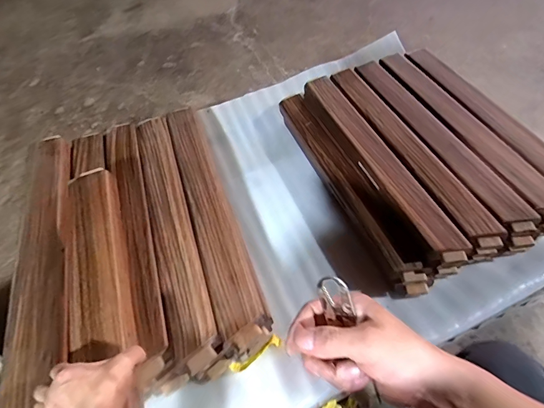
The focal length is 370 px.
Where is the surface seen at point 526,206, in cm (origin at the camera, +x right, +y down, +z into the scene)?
(52.8, 0.6, 71.6)

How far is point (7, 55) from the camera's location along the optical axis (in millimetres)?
2153

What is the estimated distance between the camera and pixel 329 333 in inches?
11.32

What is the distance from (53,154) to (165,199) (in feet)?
1.060

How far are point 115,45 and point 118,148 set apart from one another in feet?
4.853

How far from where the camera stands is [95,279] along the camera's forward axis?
592 mm

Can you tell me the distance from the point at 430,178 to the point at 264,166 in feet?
1.550

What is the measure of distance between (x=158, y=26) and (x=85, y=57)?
1.485ft

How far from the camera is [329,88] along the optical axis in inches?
41.89

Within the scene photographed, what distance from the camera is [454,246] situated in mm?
682

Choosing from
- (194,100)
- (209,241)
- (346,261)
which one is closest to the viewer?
(209,241)

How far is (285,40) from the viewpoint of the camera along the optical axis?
1.969m

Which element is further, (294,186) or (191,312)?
(294,186)

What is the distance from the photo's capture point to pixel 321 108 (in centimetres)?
103.3

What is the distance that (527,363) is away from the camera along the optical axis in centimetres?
38.4

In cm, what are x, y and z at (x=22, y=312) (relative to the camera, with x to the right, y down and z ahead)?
(-41.2, 18.1, 64.7)

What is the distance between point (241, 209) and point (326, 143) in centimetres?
28.8

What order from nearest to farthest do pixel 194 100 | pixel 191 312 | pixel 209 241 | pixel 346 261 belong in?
pixel 191 312, pixel 209 241, pixel 346 261, pixel 194 100

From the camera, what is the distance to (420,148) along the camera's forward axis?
864mm

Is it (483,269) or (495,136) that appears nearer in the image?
(483,269)

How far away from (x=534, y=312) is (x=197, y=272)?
32.30 inches

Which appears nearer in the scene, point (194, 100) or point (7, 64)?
point (194, 100)

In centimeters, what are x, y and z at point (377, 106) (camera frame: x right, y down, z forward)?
(29.3, -26.8, 98.6)
